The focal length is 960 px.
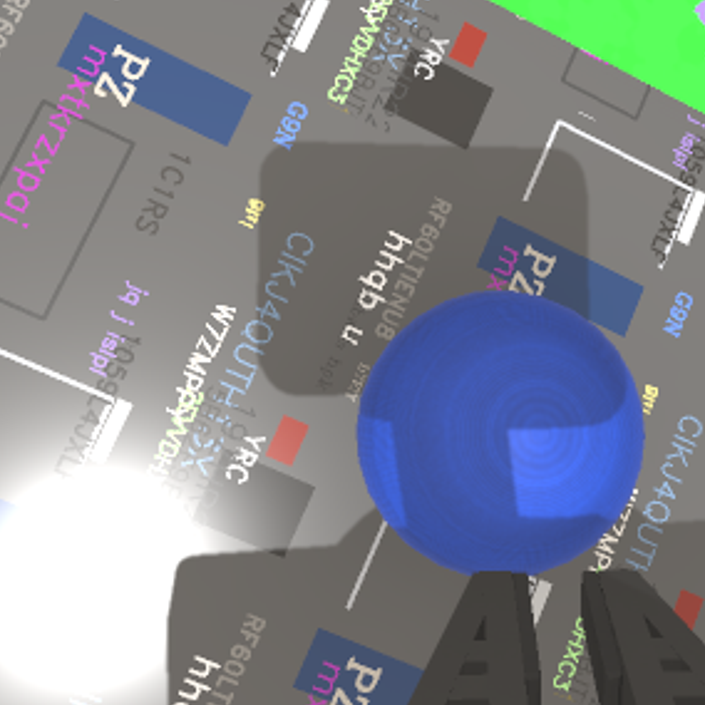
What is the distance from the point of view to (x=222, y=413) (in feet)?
0.528

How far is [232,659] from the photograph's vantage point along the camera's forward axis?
0.158 metres

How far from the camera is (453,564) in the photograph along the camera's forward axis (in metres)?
0.134

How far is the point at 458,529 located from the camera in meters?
0.127

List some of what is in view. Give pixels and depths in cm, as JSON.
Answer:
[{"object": "book", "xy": [194, 291], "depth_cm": 16.2}, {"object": "ball", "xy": [500, 433], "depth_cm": 12.2}]

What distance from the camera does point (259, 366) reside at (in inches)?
6.38

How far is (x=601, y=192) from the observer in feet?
0.558

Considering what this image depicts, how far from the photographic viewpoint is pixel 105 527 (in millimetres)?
158

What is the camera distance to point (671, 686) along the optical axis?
0.082m
